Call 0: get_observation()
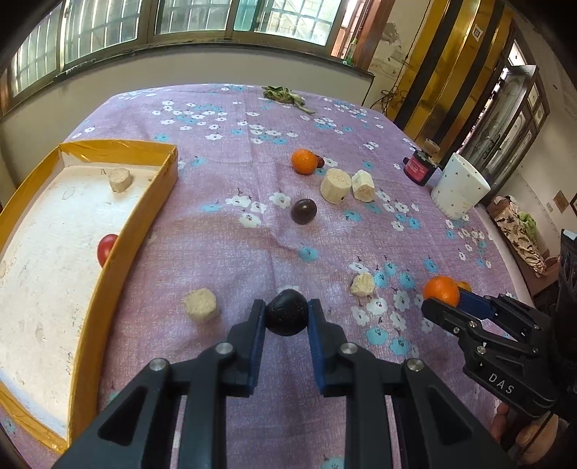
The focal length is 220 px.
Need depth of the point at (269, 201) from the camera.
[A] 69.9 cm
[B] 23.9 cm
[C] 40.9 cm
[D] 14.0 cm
[B] 23.9 cm
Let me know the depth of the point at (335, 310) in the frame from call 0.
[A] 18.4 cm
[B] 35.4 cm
[A] 18.4 cm
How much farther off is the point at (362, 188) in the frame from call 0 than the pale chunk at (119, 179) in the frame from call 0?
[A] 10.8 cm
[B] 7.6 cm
[B] 7.6 cm
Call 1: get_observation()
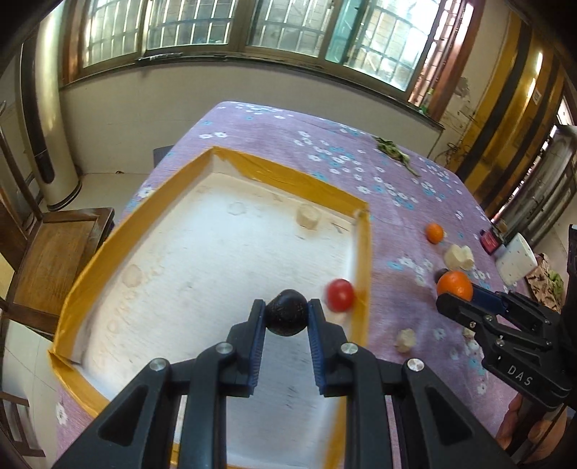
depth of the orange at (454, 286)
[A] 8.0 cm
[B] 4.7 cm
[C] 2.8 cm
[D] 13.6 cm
[D] 13.6 cm
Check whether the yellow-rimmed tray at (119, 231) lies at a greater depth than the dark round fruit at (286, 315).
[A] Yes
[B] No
[A] Yes
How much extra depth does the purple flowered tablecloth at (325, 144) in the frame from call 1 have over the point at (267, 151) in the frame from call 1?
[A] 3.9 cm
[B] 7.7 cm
[B] 7.7 cm
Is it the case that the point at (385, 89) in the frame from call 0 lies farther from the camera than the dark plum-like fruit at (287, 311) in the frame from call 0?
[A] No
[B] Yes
[B] Yes
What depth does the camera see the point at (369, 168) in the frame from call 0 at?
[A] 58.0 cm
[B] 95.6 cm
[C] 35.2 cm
[C] 35.2 cm
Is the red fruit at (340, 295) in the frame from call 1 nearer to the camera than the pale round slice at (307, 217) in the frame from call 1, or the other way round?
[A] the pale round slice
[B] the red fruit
[B] the red fruit
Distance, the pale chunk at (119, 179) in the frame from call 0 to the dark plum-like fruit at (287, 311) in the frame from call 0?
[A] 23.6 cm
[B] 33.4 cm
[A] 23.6 cm
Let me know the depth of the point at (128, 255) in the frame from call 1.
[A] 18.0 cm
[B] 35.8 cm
[A] 18.0 cm
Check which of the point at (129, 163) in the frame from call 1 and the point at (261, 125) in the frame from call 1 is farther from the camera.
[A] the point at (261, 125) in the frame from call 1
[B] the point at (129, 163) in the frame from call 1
[B] the point at (129, 163) in the frame from call 1
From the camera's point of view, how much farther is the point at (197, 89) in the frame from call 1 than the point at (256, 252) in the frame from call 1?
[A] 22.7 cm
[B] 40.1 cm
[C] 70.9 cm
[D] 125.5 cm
[C] 70.9 cm
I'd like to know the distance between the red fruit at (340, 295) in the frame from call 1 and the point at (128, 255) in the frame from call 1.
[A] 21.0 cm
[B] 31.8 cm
[A] 21.0 cm
